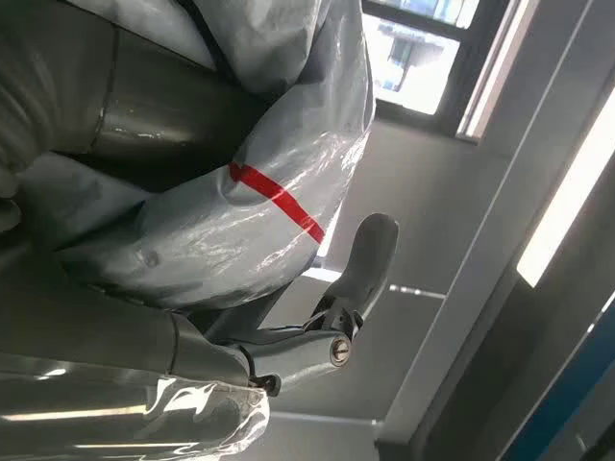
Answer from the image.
spatial distance the spot at (492, 58) to the spot at (402, 123) (m) = 0.7
spatial distance the spot at (482, 168) to the spot at (397, 51) (m) = 1.1
spatial distance the spot at (547, 73) to the spot at (477, 213) (m) = 1.1
distance camera to the spot at (547, 73) (m) = 2.8
distance camera to the spot at (477, 213) (m) = 3.2
the spot at (397, 51) z distance from camera (m) = 2.9
the spot at (402, 123) z distance from camera (m) = 3.0
